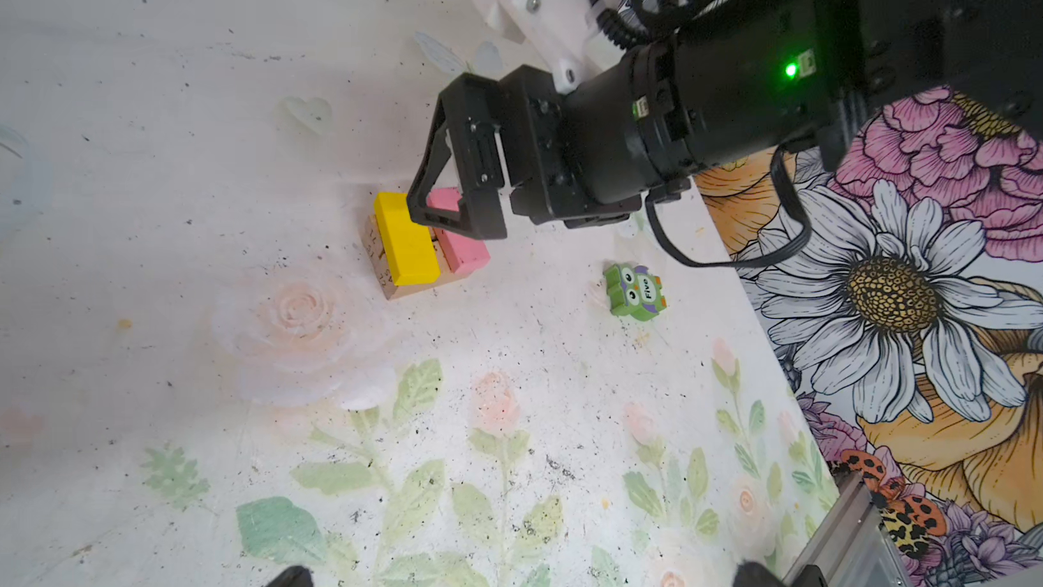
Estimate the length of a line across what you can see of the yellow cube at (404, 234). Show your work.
Actual size ≈ 6.4 cm
Edges: (394, 193), (418, 284)
Size in the image = sqrt((418 - 394)^2 + (284 - 193)^2) = 94 px
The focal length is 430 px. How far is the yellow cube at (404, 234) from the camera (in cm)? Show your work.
Depth = focal length * actual size / size in the image = 430 * 6.4 / 94 = 29.3 cm
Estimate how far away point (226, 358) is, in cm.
25.7
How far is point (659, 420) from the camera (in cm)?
43.9
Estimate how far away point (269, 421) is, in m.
0.259
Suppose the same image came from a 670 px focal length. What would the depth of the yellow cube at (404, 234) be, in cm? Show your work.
Depth = focal length * actual size / size in the image = 670 * 6.4 / 94 = 45.6 cm
